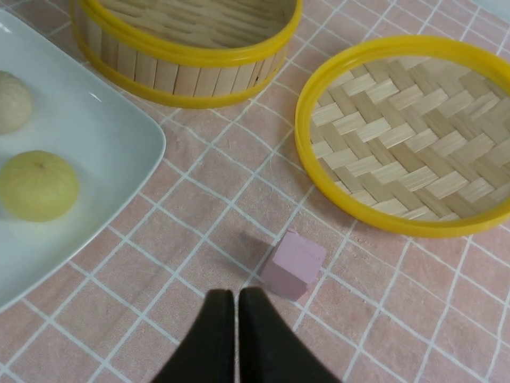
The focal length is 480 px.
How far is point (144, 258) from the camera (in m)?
0.374
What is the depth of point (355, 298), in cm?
39.0
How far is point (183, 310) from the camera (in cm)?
35.8
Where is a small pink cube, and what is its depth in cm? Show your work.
Position in the image: (290, 270)
Endpoints: (278, 293), (308, 239)
Size in the image = √((308 − 278)² + (293 − 239)²) = 62 px
Real size ≈ 4.8 cm
Depth = focal length × real size / size in the image = 480 × 4.8 / 62 = 37.2 cm
